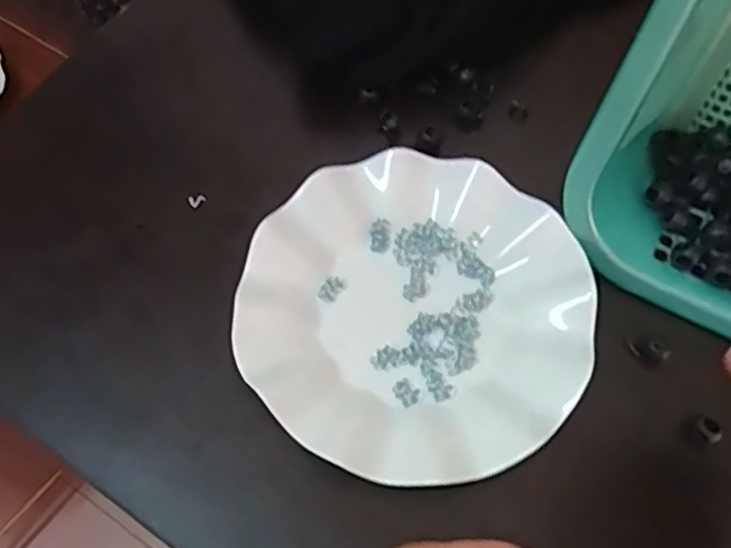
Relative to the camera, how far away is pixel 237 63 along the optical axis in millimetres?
446

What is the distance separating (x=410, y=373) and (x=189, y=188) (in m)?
0.180

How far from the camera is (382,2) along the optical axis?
1.370 feet

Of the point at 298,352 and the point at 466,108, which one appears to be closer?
the point at 298,352

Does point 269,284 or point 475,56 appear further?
point 475,56

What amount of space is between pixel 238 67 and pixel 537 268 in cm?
23.6

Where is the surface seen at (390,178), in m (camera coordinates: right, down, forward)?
(0.014, -0.057, 0.398)

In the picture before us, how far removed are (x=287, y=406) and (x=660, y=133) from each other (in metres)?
0.273

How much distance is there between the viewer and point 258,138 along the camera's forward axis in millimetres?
433

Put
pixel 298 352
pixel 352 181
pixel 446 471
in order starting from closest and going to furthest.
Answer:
1. pixel 446 471
2. pixel 298 352
3. pixel 352 181

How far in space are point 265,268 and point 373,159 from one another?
3.66 inches

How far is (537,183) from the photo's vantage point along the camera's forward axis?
430 millimetres

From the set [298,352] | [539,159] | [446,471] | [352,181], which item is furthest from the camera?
[539,159]

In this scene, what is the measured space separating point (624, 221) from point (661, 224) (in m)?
0.028

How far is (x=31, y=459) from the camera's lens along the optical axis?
35.92 inches

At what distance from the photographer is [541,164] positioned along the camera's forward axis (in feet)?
1.425

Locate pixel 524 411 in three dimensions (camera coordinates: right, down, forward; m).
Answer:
(0.081, 0.070, 0.344)

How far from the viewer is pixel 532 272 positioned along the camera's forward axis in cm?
38.0

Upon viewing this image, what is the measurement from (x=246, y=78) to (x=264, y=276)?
155 millimetres

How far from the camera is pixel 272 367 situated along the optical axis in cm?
34.9

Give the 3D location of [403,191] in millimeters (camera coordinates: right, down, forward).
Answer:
(22, -49, 398)

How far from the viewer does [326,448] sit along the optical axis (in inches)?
13.02

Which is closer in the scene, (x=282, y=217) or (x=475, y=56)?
(x=282, y=217)
